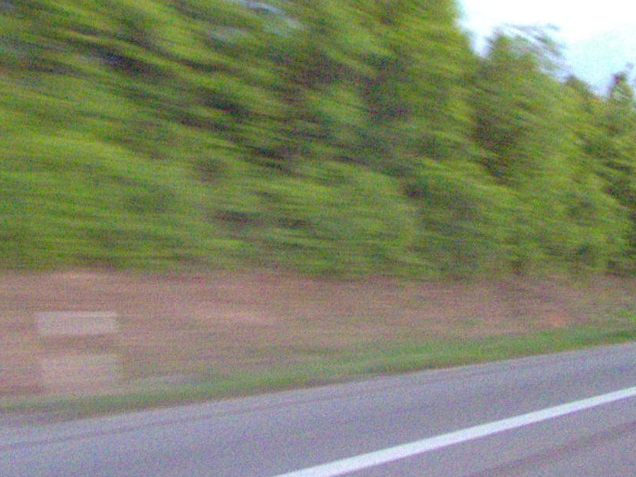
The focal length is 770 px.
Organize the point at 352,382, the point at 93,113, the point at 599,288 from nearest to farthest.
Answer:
the point at 352,382, the point at 93,113, the point at 599,288

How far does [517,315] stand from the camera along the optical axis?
24.1 metres

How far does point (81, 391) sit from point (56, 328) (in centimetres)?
241

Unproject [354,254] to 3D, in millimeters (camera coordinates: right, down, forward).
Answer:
(874, 393, 19969)

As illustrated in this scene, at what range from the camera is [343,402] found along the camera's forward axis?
9408 millimetres

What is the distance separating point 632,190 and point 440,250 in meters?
17.8

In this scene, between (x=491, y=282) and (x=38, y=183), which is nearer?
(x=38, y=183)

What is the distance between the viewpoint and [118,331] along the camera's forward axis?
1320 cm

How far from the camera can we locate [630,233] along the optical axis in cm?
3815

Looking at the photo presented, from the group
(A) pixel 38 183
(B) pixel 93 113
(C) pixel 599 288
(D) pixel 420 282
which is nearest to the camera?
(A) pixel 38 183

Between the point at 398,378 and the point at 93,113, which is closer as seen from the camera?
the point at 398,378

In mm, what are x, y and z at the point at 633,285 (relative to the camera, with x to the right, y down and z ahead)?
(13941, 2048, 36388)

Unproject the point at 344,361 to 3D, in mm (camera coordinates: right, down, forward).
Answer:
(458, 2139, 13888)

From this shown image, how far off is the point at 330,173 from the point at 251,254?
3633mm

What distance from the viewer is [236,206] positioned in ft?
58.1

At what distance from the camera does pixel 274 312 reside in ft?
54.6

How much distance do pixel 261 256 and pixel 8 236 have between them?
6552 millimetres

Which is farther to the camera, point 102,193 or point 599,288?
point 599,288

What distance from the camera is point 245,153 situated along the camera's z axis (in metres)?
20.3

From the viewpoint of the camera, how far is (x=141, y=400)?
8866 millimetres

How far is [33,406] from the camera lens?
8435 millimetres

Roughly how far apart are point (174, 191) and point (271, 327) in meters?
3.31

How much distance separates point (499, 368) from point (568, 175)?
19.9 m
